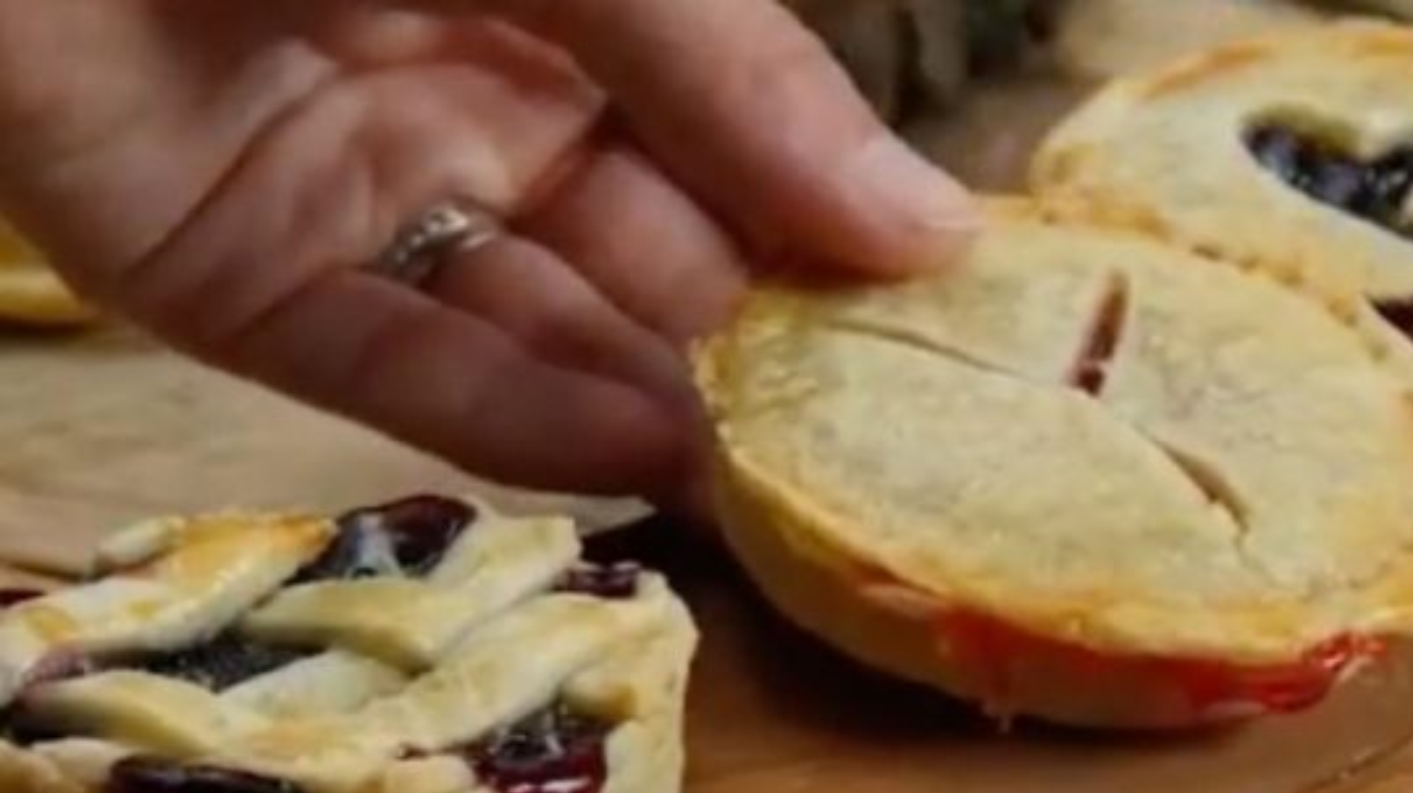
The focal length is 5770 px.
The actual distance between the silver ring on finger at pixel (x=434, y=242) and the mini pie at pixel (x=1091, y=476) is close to fourteen centimetres.
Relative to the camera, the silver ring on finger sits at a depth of seventy-seven centimetres.
